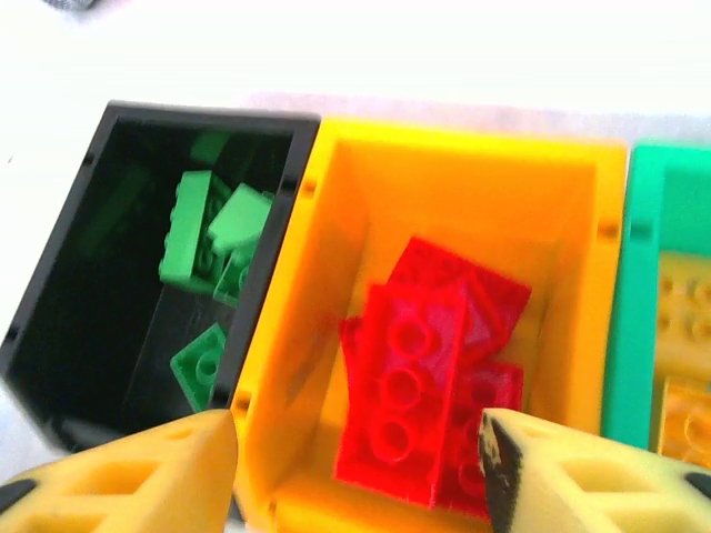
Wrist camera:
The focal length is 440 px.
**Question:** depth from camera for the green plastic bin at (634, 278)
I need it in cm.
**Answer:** 14.1 cm

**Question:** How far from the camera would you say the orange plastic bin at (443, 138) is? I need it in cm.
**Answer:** 17.3 cm

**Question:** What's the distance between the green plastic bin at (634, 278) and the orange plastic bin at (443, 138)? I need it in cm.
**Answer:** 8.4 cm

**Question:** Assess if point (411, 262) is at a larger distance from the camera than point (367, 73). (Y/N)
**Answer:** N

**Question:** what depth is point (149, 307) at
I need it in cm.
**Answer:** 26.6 cm

